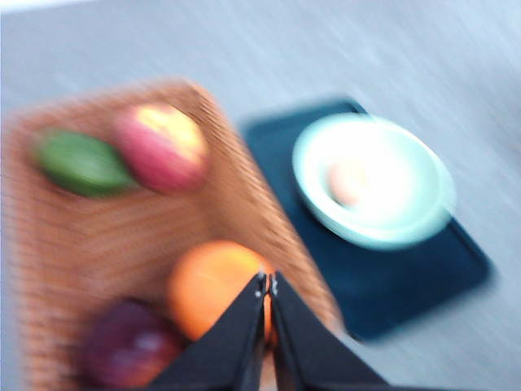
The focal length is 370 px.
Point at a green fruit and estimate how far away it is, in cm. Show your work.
Pixel: (80, 163)
Edge pixels: (75, 193), (97, 139)
Size in pixels = sqrt((97 - 75)**2 + (193 - 139)**2) = 58 px
Real size ~ 5.4 cm
Distance from the camera = focal length * real size / size in pixels = 370 * 5.4 / 58 = 34.4 cm
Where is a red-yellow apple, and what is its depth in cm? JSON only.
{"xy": [163, 147], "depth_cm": 31.9}
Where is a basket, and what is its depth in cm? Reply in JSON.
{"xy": [106, 243], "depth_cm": 33.4}
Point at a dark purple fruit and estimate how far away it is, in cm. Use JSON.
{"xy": [130, 345], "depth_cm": 23.3}
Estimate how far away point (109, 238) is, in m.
0.34
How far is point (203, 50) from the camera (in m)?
0.53
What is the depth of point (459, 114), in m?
0.50
